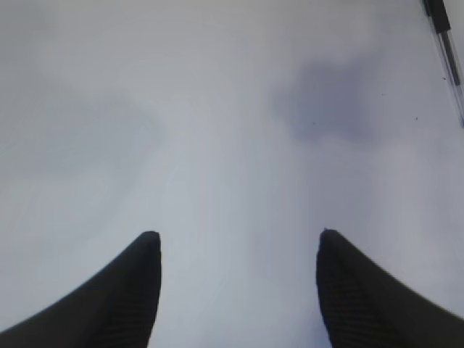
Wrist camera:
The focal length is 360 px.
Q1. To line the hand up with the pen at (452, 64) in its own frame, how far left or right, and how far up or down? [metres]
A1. The alignment correction needed for the pen at (452, 64) in the end effector's frame is 0.178 m right and 0.041 m up.

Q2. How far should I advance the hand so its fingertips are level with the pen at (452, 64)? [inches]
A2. Moving straight along its axis, the tool tip reaches the level of the pen at (452, 64) after 8.2 in.

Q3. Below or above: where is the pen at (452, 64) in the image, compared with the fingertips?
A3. In the image, the pen at (452, 64) is above the fingertips.

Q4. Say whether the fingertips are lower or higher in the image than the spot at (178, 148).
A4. In the image, the fingertips appear lower than the spot at (178, 148).

